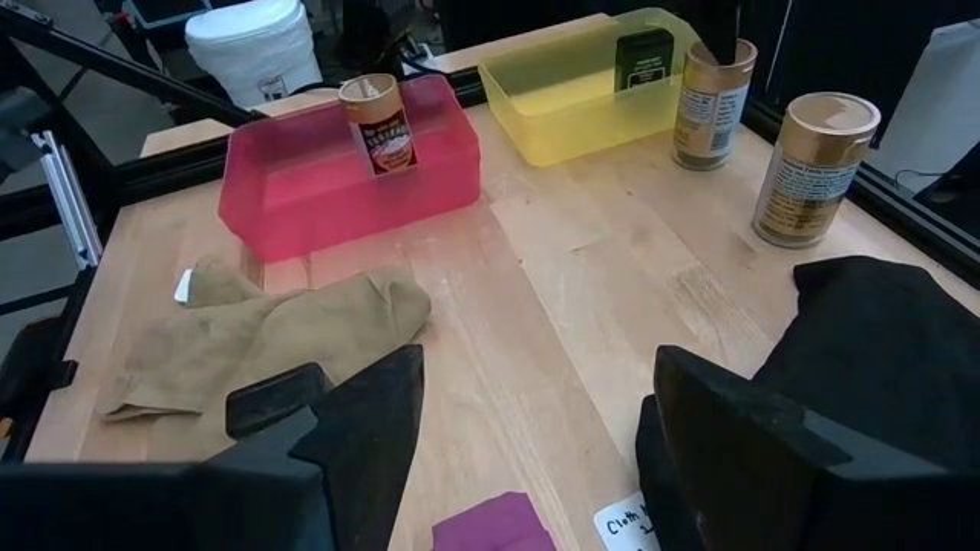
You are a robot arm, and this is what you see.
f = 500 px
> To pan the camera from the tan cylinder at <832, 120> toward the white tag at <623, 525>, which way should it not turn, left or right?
right
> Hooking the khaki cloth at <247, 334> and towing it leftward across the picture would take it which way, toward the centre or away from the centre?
away from the centre
